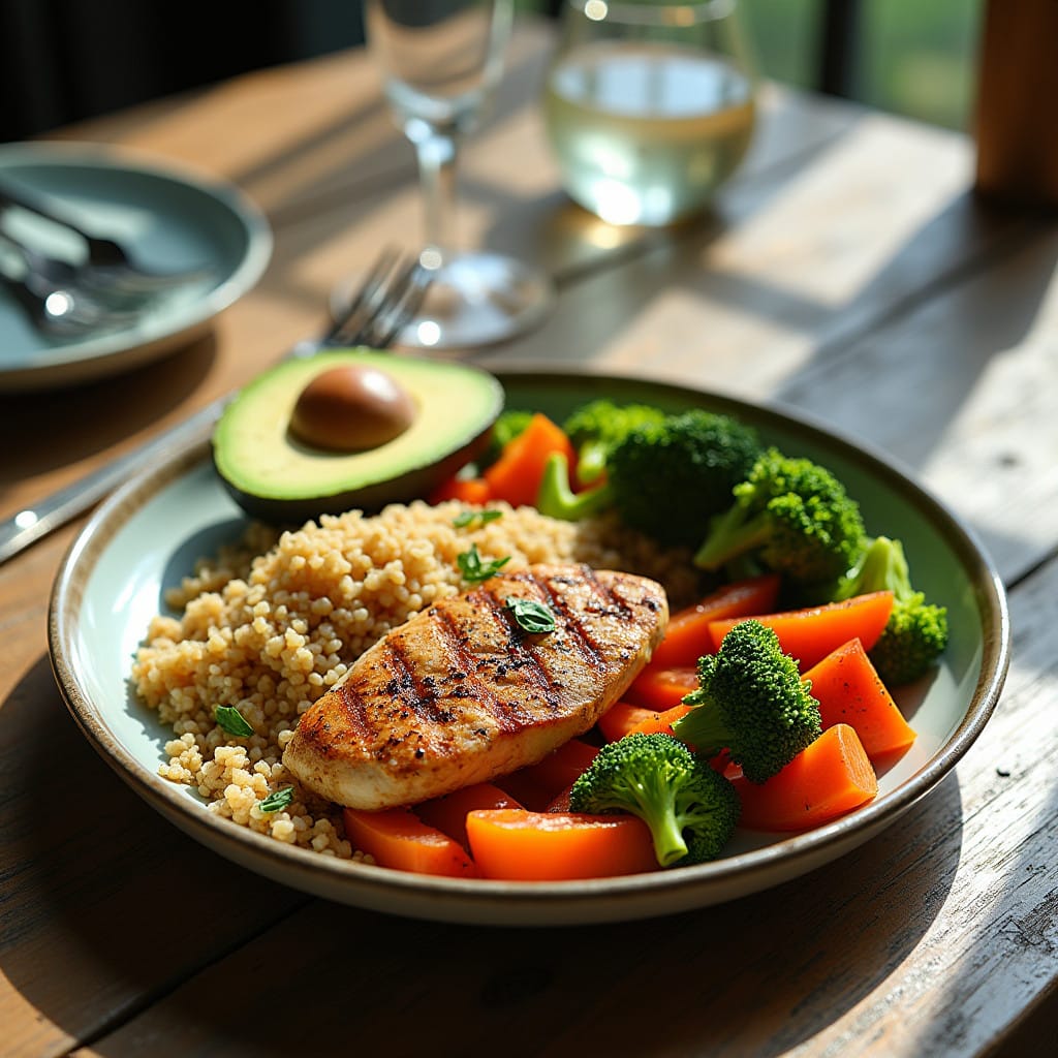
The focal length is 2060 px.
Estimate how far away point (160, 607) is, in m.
0.633
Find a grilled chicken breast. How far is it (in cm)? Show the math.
Location: (476, 686)
Opposite edges: (296, 775), (663, 597)
Span in pixels = √((663 − 296)² + (775 − 597)²) = 408 px
Real span ≈ 11.0 cm
Depth = focal length × real span ÷ span in pixels = 2060 × 11.0 ÷ 408 = 55.5 cm
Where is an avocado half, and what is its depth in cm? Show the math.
Location: (352, 474)
Opposite edges: (215, 466), (502, 404)
Span in pixels = √((502 − 215)² + (466 − 404)²) = 294 px
Real span ≈ 9.5 cm
Depth = focal length × real span ÷ span in pixels = 2060 × 9.5 ÷ 294 = 66.6 cm
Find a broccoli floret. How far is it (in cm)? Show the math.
Location: (787, 523)
Opposite edges: (711, 525), (862, 521)
Span in pixels = √((862 − 711)² + (525 − 521)²) = 151 px
Real span ≈ 4.6 cm
Depth = focal length × real span ÷ span in pixels = 2060 × 4.6 ÷ 151 = 62.8 cm
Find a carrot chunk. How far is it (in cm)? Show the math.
Location: (558, 844)
Opposite edges: (471, 842), (653, 848)
Span in pixels = √((653 − 471)² + (848 − 842)²) = 182 px
Real span ≈ 4.6 cm
Depth = focal length × real span ÷ span in pixels = 2060 × 4.6 ÷ 182 = 52.1 cm
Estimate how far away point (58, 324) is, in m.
0.809
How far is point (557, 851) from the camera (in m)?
0.520
